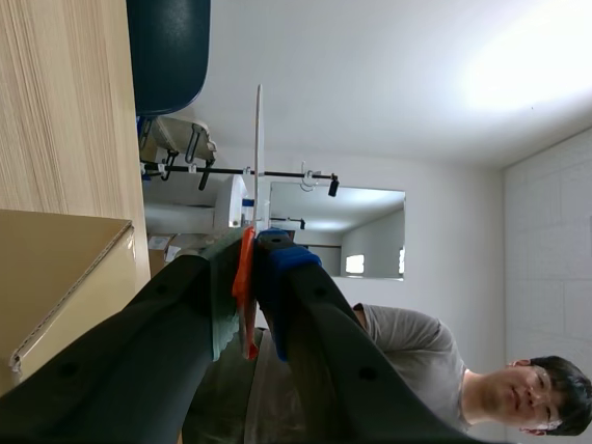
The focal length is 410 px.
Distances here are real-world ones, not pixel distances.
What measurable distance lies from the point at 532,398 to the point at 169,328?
39.29 inches

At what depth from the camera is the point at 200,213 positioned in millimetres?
2386

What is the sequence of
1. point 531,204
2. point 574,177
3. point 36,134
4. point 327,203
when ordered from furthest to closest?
point 327,203
point 531,204
point 574,177
point 36,134

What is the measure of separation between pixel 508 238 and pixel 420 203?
580 millimetres

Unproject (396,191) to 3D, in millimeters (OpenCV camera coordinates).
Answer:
(632, -193, 2581)

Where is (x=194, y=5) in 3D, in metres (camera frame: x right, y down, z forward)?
(-0.130, -0.277, 0.519)

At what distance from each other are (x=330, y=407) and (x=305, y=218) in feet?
9.624

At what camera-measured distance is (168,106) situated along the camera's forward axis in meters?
0.558

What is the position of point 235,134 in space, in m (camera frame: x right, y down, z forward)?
(-0.351, -0.506, 2.351)

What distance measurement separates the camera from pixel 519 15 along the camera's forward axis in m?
1.295

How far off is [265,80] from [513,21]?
958 millimetres

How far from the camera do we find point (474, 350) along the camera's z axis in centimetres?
247.2

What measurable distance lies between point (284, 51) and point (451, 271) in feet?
5.567

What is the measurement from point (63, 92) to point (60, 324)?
264mm

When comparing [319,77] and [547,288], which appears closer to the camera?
[319,77]

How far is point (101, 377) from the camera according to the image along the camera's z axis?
6.1 cm

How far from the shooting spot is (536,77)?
1.613m

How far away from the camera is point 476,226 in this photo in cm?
256.3

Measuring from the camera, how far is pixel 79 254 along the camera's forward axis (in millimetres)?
167

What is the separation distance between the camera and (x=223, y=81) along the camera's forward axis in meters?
1.813

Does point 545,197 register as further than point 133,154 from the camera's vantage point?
Yes

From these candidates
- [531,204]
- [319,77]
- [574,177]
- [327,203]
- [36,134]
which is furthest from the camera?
[327,203]

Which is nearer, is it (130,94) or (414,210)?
(130,94)
